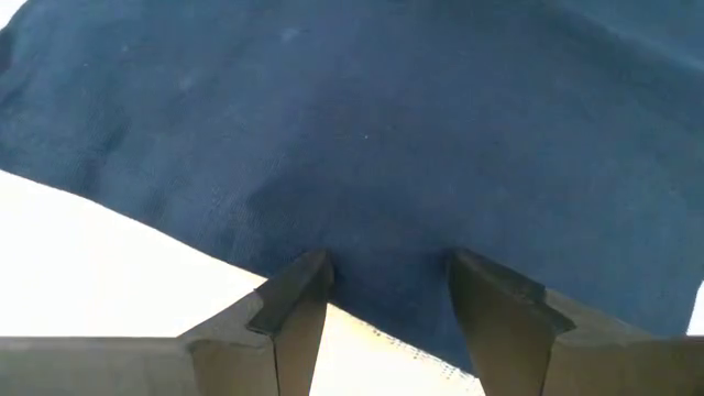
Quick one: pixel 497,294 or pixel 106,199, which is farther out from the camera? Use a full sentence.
Of pixel 106,199 and pixel 497,294, the more remote from the camera is pixel 106,199.

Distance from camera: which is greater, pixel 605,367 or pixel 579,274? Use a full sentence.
Of pixel 605,367 and pixel 579,274, the one sitting further away is pixel 579,274.

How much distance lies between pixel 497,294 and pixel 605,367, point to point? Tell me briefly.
Pixel 497,294 and pixel 605,367 are 1.1 inches apart.

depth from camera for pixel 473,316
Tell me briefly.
Judging by eye, pixel 473,316 is 3.4 inches from the camera.

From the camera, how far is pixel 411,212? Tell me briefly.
The distance between the lens and pixel 411,212 is 4.3 inches.

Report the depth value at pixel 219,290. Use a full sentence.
From the viewpoint of this photo, pixel 219,290 is 4.2 inches away.

